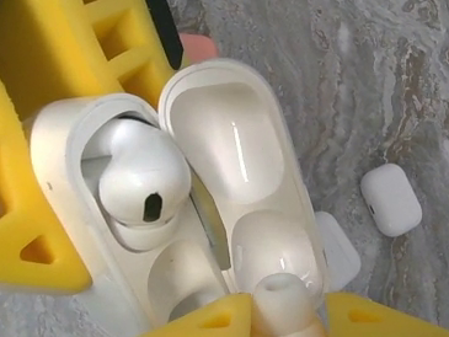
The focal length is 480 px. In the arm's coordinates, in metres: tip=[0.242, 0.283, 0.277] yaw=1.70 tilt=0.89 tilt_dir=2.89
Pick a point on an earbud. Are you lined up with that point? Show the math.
Earbud: pixel (144, 185)
Where the gripper would land, going straight down: (290, 317)
Error right in the picture ~ -0.032 m
Error up in the picture ~ 0.020 m
Picture right, in the arm's axes = (cos(yaw), sin(yaw)) = (cos(1.70), sin(1.70)) = (-0.129, 0.992)
Picture up, in the arm's axes = (-sin(yaw), cos(yaw)) = (-0.992, -0.129)
Move = error right * picture right + error up * picture up = -0.032 * (-0.129, 0.992) + 0.020 * (-0.992, -0.129) = (-0.016, -0.034) m
Target = tip + move = (0.242, 0.283) + (-0.016, -0.034) = (0.226, 0.249) m
Length of the move = sqrt((-0.016)**2 + (-0.034)**2) = 0.038 m
Lined up (within 0.02 m)? 0.038 >= 0.02, so no
